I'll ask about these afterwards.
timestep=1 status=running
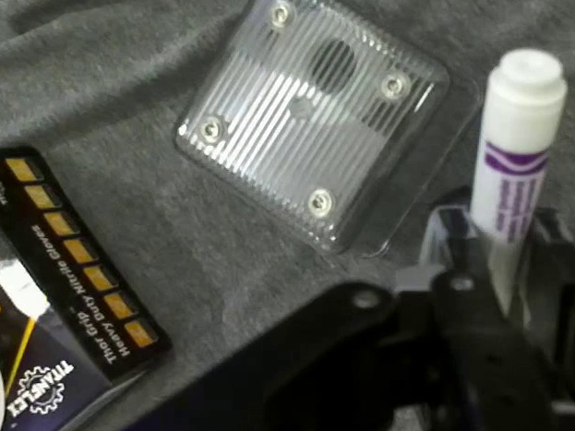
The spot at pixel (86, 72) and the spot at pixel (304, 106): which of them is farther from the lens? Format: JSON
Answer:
{"estimate": "spot at pixel (86, 72)"}
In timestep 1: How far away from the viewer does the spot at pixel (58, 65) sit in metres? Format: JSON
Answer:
{"estimate_m": 0.374}
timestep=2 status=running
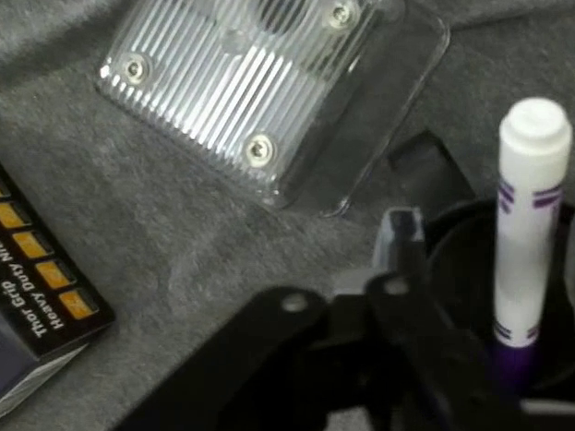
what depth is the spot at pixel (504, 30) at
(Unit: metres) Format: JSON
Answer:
{"estimate_m": 0.272}
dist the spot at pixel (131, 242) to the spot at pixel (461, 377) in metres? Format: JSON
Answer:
{"estimate_m": 0.258}
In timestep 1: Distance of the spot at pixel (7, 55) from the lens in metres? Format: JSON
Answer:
{"estimate_m": 0.377}
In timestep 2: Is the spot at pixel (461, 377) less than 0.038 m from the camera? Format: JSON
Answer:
{"estimate": false}
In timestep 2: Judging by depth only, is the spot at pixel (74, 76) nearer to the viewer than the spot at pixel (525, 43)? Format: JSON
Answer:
{"estimate": false}
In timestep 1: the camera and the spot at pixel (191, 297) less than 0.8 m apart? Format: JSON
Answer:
{"estimate": true}
